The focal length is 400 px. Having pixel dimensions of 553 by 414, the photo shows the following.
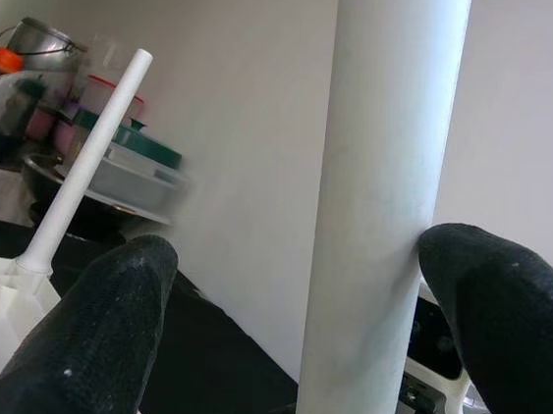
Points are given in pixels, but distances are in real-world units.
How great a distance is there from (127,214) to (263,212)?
1.156 ft

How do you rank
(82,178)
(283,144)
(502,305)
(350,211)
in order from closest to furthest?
1. (502,305)
2. (350,211)
3. (82,178)
4. (283,144)

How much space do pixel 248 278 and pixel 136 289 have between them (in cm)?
79.2

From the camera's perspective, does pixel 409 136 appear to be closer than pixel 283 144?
Yes

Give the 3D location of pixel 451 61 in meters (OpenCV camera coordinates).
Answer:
(0.040, -0.034, 0.091)

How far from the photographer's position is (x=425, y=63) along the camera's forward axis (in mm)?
89

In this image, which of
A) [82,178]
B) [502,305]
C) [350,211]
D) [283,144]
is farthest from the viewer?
[283,144]

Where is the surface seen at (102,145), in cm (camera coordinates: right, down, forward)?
(-23.6, -8.3, 53.6)

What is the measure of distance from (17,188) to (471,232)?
1067 millimetres

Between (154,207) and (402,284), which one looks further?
(154,207)

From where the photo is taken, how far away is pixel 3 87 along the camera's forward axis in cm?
113.8

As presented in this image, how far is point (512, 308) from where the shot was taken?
0.223ft

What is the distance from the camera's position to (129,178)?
95.3cm

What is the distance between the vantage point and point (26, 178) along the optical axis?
0.851 metres

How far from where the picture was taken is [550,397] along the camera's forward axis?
0.061 m

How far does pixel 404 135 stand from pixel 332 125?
0.058ft

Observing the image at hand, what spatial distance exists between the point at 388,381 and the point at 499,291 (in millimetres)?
45

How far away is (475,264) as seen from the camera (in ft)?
0.249

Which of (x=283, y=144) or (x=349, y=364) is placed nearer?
(x=349, y=364)

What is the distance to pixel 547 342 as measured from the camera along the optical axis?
0.205 ft

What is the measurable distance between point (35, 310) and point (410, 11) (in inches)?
19.95

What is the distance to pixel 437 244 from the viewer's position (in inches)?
3.43

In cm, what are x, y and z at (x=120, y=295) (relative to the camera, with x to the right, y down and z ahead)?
(-2.7, 1.5, 6.9)
